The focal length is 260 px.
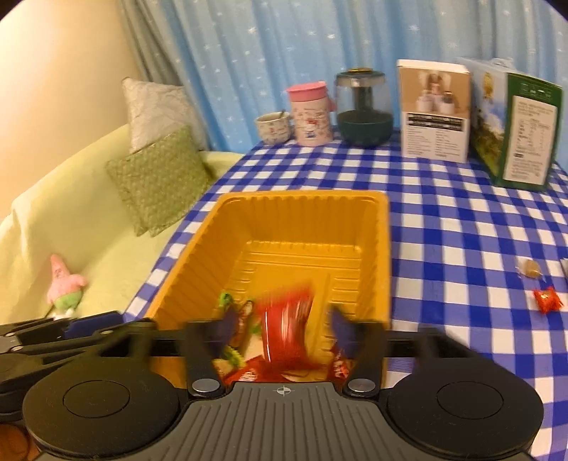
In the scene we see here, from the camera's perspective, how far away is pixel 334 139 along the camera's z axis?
0.572 metres

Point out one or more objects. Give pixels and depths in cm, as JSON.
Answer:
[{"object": "orange tray", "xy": [385, 248], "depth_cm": 22.8}, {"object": "pink starfish toy", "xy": [64, 284], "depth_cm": 83.2}, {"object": "red snack packet", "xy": [286, 328], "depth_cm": 12.8}]

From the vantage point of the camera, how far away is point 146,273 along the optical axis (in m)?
0.888

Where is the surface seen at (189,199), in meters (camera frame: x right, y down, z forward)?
(-0.416, -0.206, 1.113)

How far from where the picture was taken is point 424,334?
0.078 metres

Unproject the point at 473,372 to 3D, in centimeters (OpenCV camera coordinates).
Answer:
(5.2, 3.5, 5.2)

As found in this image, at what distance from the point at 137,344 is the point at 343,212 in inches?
10.61

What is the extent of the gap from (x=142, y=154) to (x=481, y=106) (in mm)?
1142

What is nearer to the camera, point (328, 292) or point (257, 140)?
point (328, 292)

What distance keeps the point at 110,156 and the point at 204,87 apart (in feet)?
1.769

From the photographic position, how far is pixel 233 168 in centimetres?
55.9

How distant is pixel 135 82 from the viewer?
3.111 ft

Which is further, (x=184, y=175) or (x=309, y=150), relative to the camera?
(x=184, y=175)

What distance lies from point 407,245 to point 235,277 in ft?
0.715

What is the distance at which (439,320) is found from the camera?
0.739 ft

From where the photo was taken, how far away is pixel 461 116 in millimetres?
354

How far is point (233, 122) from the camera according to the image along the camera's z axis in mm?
1126

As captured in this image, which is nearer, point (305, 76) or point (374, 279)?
point (374, 279)
